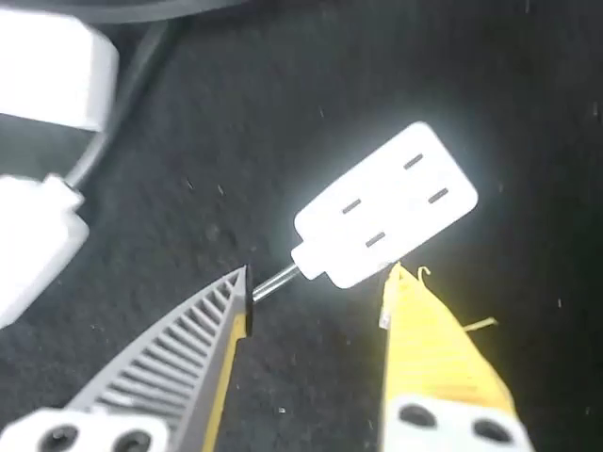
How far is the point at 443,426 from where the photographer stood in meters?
0.066

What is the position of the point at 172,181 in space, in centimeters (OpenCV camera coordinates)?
(-4.1, -1.3, 14.9)

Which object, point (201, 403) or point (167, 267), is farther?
point (167, 267)

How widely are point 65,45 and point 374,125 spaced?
0.321 ft

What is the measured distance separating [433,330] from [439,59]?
3.49 inches

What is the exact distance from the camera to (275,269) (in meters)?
0.149

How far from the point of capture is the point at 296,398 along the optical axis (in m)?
0.153

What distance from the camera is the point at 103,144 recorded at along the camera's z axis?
0.145m

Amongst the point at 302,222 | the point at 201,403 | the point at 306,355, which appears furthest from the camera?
the point at 306,355

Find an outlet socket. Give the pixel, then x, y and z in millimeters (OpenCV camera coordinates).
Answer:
[382, 206], at (27, -3, 123)

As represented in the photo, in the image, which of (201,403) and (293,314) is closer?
(201,403)

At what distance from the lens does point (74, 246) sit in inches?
5.79

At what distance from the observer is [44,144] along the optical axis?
0.150 m

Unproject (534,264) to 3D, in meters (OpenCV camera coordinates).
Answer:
(0.080, 0.015, 0.142)

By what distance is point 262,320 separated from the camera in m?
0.151

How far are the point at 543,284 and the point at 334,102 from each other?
0.091 m

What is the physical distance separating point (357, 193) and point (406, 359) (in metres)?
0.054

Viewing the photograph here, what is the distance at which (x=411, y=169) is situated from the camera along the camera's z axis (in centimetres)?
12.1
